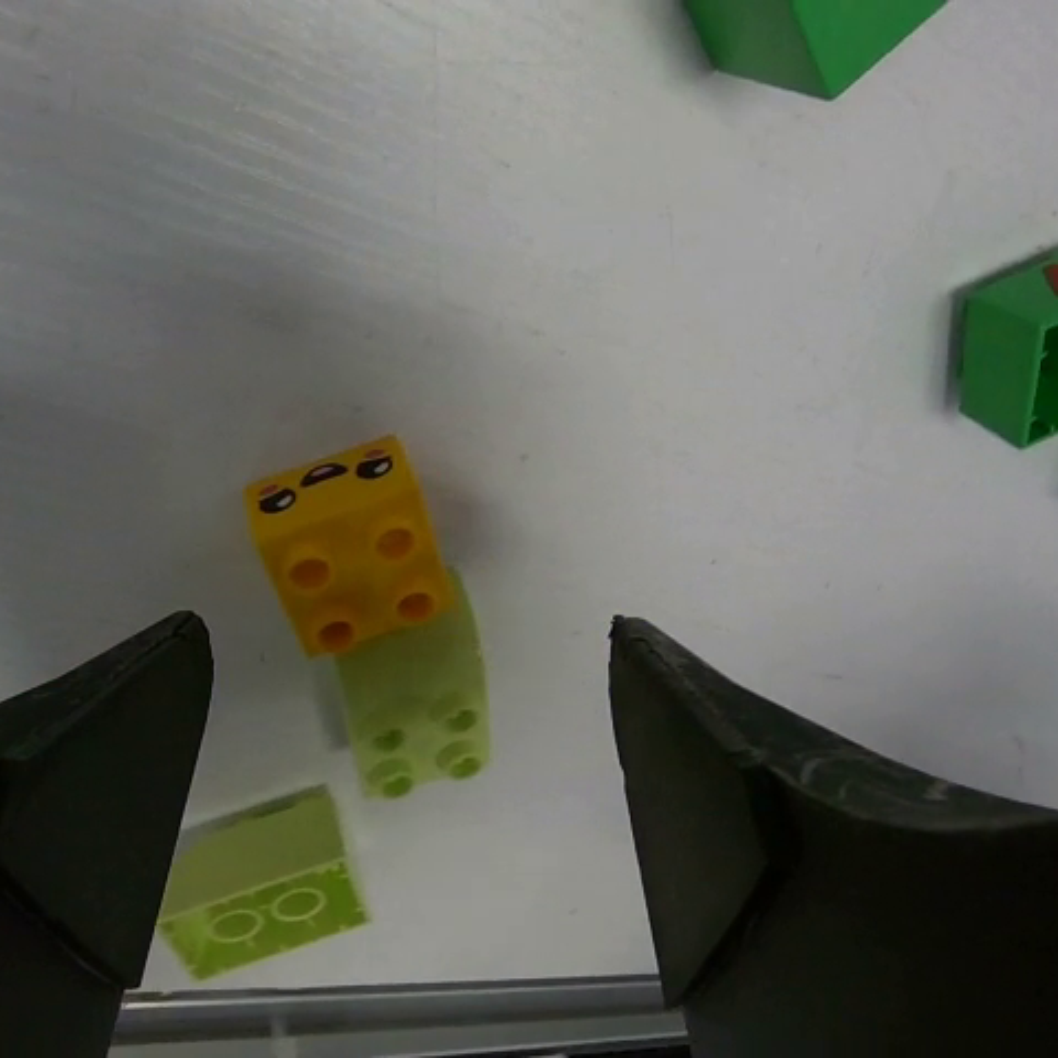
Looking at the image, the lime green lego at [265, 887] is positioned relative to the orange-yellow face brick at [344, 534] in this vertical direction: down.
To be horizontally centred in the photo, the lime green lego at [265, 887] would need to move right.
